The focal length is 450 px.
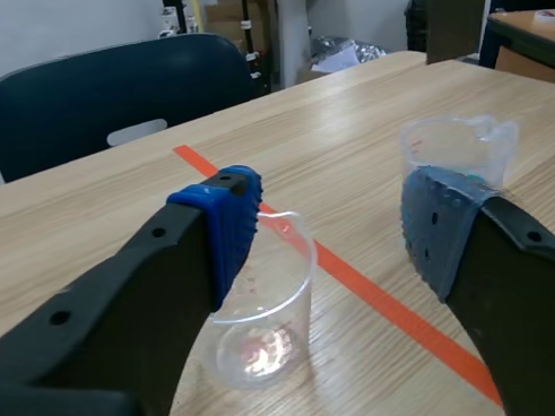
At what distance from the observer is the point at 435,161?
41.3cm

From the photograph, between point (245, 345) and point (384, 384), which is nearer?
point (245, 345)

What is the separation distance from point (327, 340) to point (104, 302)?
26.3cm

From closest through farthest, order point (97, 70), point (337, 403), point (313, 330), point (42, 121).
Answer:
point (337, 403)
point (313, 330)
point (42, 121)
point (97, 70)

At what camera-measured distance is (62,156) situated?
70.8 centimetres

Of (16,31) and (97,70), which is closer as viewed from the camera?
(97,70)

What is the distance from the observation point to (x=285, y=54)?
8.515 ft

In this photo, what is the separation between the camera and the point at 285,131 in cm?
59.9

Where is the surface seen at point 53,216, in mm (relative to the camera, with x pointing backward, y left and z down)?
(-478, 238, 9)

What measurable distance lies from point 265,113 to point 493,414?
1.620 feet

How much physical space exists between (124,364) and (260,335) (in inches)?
6.72

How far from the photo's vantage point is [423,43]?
2333mm

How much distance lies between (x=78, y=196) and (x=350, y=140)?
1.087 feet

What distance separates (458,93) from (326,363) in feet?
1.708

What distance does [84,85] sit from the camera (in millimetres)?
725

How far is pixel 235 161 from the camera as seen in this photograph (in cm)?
54.4

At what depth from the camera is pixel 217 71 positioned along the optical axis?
0.815 metres

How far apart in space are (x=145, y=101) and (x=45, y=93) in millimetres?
167

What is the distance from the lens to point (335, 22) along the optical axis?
261.3 centimetres

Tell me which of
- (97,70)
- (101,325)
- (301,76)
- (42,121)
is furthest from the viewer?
(301,76)

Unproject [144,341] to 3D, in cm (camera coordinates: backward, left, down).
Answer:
(-9.0, 2.7, 2.7)

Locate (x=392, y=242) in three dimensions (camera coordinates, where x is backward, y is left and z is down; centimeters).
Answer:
(-39.9, -10.4, 3.1)

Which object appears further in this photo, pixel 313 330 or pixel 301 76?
pixel 301 76
